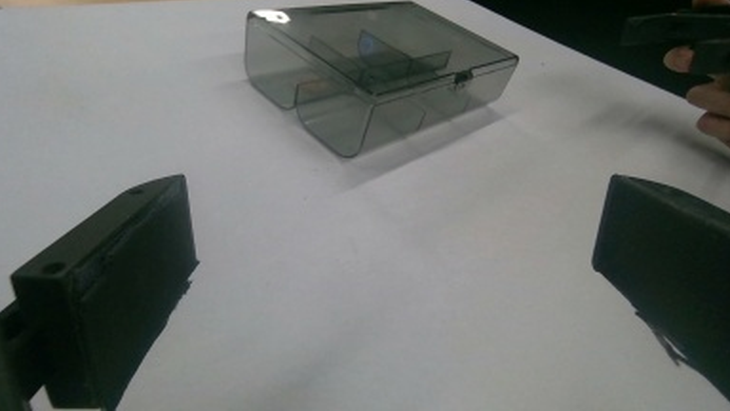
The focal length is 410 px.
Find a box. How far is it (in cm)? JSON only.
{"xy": [386, 90], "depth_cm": 23.3}
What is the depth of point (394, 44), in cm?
40.3
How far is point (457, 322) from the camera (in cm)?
18.5
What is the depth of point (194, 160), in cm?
22.8
